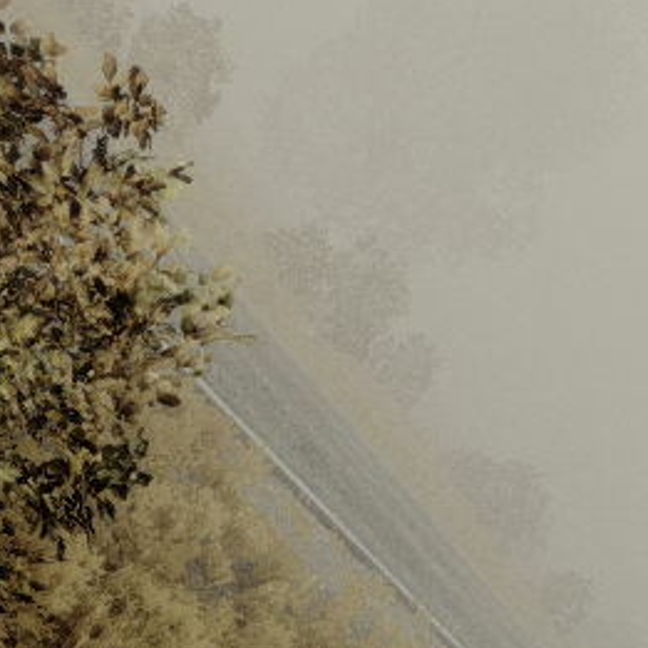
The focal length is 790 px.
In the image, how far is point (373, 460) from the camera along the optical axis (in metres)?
18.3

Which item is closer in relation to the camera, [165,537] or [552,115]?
[165,537]

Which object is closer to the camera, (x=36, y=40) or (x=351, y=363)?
(x=36, y=40)

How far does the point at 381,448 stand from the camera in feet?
75.6

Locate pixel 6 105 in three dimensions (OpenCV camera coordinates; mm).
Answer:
(-1220, -796, 3161)

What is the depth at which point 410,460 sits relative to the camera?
24.4 m

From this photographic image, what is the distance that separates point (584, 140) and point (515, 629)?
29985 millimetres

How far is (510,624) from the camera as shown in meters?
20.8

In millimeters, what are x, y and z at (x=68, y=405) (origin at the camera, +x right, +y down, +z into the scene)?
(-1069, 355, 3231)

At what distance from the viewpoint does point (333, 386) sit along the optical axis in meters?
22.8

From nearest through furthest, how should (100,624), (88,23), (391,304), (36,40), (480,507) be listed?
1. (36,40)
2. (100,624)
3. (88,23)
4. (391,304)
5. (480,507)

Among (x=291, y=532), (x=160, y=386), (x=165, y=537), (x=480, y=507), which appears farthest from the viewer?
(x=480, y=507)

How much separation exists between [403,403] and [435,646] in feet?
69.3

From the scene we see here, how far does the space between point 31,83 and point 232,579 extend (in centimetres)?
506

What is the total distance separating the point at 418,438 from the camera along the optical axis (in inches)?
1349

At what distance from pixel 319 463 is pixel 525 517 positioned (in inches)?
916

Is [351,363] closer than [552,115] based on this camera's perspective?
Yes

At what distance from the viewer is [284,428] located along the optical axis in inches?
489

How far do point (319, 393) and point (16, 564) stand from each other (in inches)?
564

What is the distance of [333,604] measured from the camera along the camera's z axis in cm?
887
